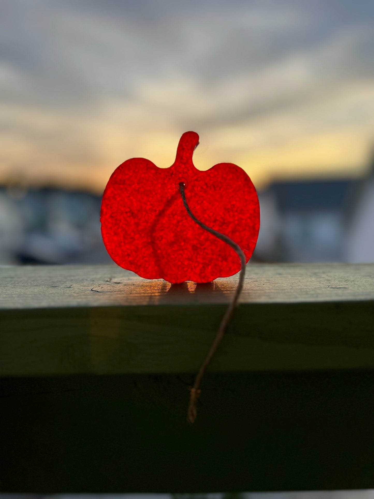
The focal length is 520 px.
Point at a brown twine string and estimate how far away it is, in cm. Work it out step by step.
Location: (227, 316)
Opposite edges: (183, 184), (193, 421)
Size in the image = √((193 − 183)² + (421 − 184)²) = 237 px
Physical size ≈ 9.1 cm
Distance = focal length × physical size ÷ size in the image = 520 × 9.1 ÷ 237 = 20.0 cm
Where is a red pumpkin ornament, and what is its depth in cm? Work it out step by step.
Location: (166, 220)
Opposite edges: (101, 217), (259, 218)
Size in the image = √((259 − 101)² + (218 − 217)²) = 158 px
Physical size ≈ 7.6 cm
Distance = focal length × physical size ÷ size in the image = 520 × 7.6 ÷ 158 = 25.0 cm
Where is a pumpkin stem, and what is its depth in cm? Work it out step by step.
Location: (186, 148)
Opposite edges: (180, 164), (193, 131)
Size in the image = √((193 − 180)² + (164 − 131)²) = 35 px
Physical size ≈ 1.7 cm
Distance = focal length × physical size ÷ size in the image = 520 × 1.7 ÷ 35 = 25.3 cm
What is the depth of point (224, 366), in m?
0.206
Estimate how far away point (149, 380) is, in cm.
22.9
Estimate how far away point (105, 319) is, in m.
0.206
